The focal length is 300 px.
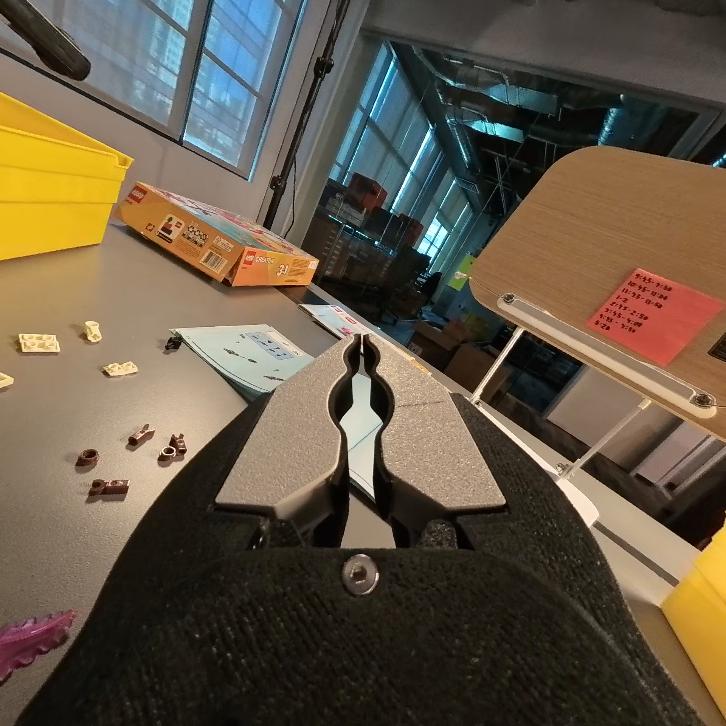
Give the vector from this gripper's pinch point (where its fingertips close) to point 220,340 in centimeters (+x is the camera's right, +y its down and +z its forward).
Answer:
(-14.0, -0.8, 14.7)

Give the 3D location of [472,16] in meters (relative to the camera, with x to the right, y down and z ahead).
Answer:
(0.851, -2.681, 2.359)

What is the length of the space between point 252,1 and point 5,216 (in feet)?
11.902

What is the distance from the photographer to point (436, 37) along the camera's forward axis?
2506mm

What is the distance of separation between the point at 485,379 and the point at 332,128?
3.828m

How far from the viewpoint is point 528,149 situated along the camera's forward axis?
4.277 meters

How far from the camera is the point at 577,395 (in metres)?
3.397

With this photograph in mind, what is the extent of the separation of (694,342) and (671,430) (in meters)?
4.006

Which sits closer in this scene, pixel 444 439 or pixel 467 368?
pixel 444 439

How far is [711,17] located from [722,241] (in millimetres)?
2917

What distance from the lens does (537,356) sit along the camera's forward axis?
4173 mm

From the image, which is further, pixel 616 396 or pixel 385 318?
pixel 385 318

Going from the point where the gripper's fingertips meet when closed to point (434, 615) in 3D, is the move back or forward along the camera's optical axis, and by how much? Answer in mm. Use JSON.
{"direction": "back", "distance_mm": 108}

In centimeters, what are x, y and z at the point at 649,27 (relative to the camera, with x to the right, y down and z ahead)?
(178.5, -208.9, 189.8)

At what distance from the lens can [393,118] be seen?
14.109 feet

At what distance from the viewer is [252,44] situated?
102.65 inches

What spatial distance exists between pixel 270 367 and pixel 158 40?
3279 mm

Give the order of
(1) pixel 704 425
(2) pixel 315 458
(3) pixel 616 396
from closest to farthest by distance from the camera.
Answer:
1. (2) pixel 315 458
2. (1) pixel 704 425
3. (3) pixel 616 396

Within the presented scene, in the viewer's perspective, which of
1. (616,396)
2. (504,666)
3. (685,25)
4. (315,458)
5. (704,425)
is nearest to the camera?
(504,666)

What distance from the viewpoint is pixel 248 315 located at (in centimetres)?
38.4

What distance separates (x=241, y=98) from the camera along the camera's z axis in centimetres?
276.1

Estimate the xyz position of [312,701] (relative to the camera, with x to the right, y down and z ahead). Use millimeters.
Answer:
(-6, 43, 38)

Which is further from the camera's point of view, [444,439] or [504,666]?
[444,439]

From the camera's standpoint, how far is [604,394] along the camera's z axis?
3290 millimetres

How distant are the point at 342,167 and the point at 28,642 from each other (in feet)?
15.852

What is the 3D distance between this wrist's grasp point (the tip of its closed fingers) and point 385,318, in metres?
4.154

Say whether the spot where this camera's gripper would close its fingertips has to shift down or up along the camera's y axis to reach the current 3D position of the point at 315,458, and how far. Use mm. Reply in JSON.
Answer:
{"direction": "down", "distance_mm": 37}
